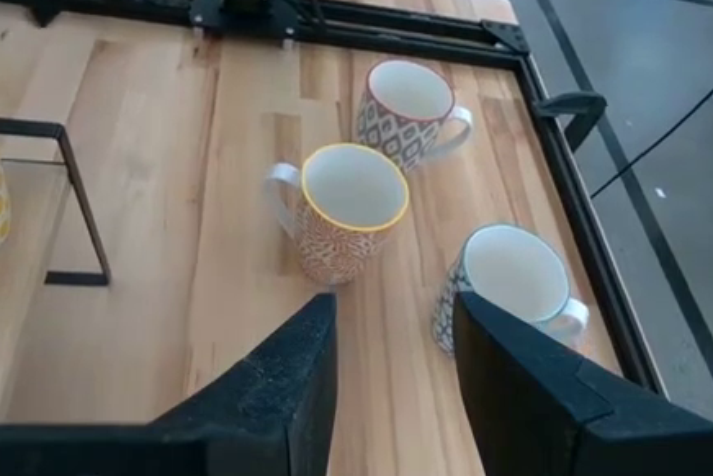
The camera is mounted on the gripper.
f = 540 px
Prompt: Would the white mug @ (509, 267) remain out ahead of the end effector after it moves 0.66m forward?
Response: no

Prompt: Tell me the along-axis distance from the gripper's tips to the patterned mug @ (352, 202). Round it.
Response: 32cm from the fingertips.

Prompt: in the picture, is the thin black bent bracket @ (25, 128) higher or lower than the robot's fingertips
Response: In the picture, the thin black bent bracket @ (25, 128) appears higher than the robot's fingertips.

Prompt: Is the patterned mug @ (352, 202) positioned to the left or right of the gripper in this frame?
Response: Going by the photo, left.

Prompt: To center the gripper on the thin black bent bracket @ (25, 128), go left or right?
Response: It's left for the thin black bent bracket @ (25, 128).

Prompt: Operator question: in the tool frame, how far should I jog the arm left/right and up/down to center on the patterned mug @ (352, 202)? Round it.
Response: Aligning the claw with the patterned mug @ (352, 202) in the gripper's frame takes 1cm left and 8cm down.

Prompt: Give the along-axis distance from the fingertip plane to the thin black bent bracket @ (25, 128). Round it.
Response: About 19cm, forward only.

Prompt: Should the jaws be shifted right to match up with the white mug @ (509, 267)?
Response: yes

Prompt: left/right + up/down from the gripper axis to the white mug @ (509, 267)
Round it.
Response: To center the white mug @ (509, 267) on the tool axis, the gripper moves 11cm right and 12cm down.

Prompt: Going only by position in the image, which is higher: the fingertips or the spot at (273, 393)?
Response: In the image, the fingertips appear higher than the spot at (273, 393).

